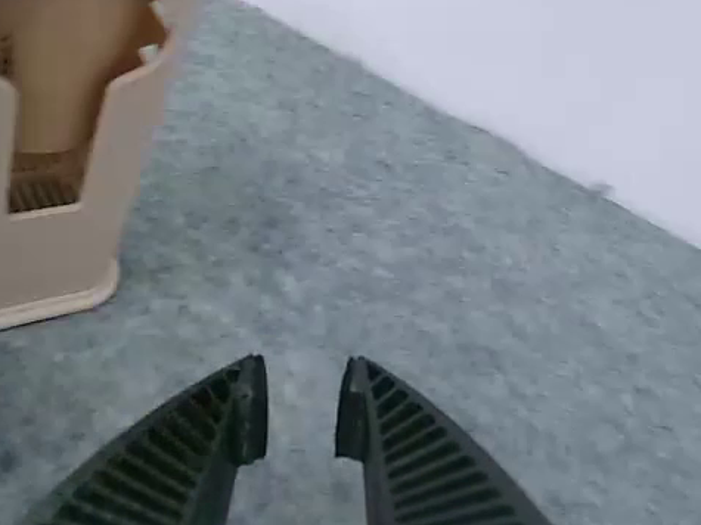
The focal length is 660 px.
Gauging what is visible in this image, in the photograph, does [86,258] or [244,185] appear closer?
[86,258]

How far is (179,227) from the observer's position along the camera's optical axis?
0.28 metres

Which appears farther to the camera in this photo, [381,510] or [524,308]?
[524,308]

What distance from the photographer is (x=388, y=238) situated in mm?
332

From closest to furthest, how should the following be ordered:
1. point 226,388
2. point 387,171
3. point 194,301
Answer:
point 226,388 → point 194,301 → point 387,171

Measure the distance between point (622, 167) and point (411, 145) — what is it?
0.16 m

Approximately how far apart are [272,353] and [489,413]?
97 millimetres

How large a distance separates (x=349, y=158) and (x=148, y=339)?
0.550ft

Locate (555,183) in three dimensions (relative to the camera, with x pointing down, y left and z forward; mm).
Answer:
(-52, -135, 444)

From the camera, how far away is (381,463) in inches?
3.90

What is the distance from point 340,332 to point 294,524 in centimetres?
8.3

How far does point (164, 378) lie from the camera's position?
0.23 m

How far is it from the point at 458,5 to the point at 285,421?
28.8cm

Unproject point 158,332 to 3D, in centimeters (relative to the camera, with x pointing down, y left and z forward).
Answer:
(2.6, 7.0, 24.1)

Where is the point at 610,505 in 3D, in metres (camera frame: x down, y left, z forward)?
(0.100, -0.107, 0.283)

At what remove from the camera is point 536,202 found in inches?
16.37

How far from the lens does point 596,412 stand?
12.42 inches

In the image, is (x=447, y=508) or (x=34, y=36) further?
(x=34, y=36)

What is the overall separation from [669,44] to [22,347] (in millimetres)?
390

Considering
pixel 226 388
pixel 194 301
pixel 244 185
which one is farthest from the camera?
pixel 244 185

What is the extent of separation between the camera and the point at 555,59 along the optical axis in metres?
0.42

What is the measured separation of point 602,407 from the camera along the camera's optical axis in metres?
0.32

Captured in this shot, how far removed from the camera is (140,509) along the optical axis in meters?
0.09
